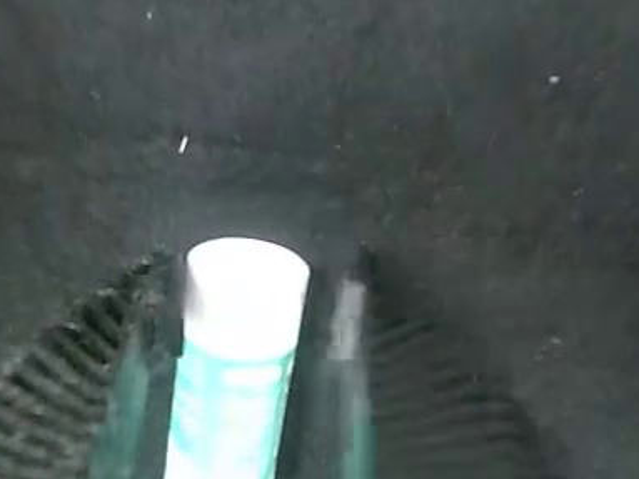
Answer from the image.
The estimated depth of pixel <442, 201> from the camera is 13 cm.
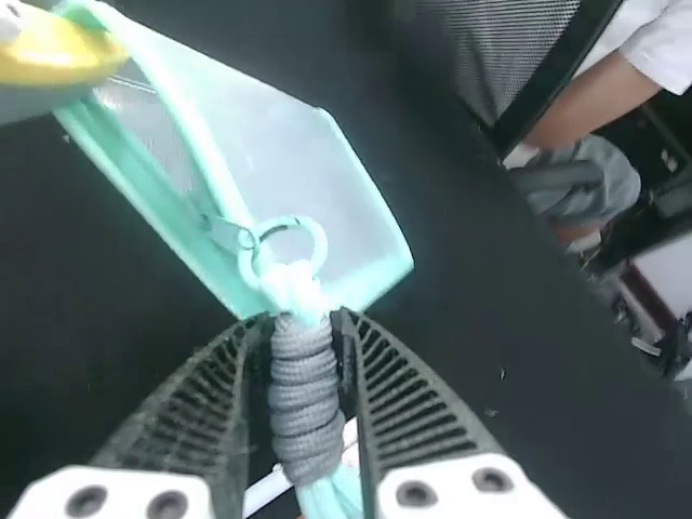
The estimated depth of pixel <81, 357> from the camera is 27 cm.
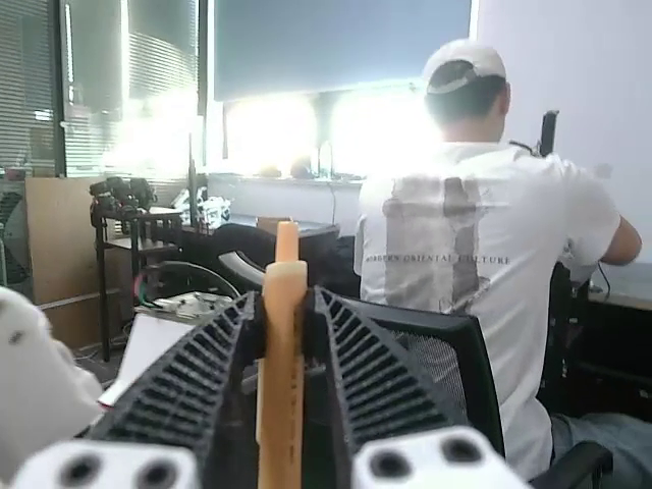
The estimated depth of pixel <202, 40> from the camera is 306 cm.
